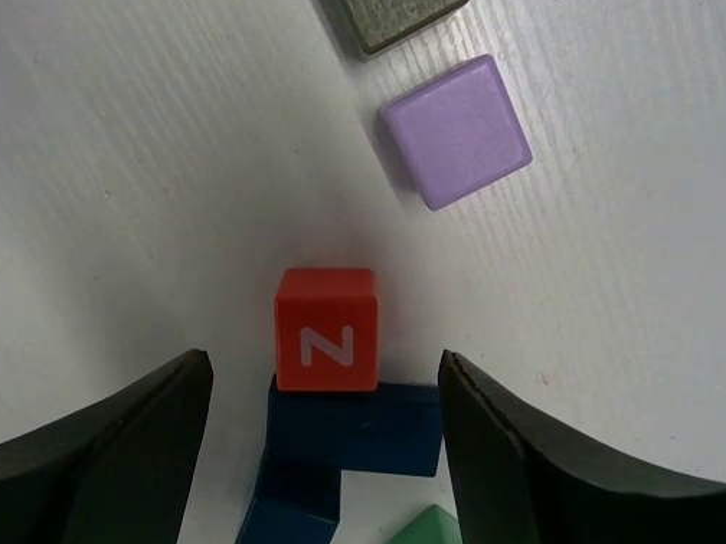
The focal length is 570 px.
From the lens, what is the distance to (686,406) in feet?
0.66

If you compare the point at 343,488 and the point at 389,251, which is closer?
the point at 389,251

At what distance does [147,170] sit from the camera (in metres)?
0.17

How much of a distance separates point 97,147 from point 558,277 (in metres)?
0.15

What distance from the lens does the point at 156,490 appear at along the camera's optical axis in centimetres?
10.7

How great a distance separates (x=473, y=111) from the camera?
0.14 metres

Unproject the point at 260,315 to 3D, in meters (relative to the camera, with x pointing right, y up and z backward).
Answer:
(-0.035, -0.015, -0.189)

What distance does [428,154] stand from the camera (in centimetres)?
14.7

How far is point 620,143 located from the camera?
0.575 ft

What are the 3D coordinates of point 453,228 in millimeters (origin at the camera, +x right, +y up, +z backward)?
(29, 14, -182)

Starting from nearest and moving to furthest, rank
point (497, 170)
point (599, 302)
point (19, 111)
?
point (497, 170), point (19, 111), point (599, 302)

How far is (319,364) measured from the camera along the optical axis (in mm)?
162

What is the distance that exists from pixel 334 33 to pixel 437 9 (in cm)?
3.8

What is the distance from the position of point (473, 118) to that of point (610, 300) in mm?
86

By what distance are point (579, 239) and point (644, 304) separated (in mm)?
33

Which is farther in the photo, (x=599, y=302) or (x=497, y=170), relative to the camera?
(x=599, y=302)

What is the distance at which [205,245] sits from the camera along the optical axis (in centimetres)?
18.2

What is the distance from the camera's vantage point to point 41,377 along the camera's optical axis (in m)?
0.19

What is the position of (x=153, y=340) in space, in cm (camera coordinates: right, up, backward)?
(-7.2, -2.4, -19.1)

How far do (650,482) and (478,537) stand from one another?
0.161ft

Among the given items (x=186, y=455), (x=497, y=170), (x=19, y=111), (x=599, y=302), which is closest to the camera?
(x=186, y=455)

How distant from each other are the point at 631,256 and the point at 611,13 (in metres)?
0.07

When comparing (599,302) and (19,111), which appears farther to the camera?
(599,302)
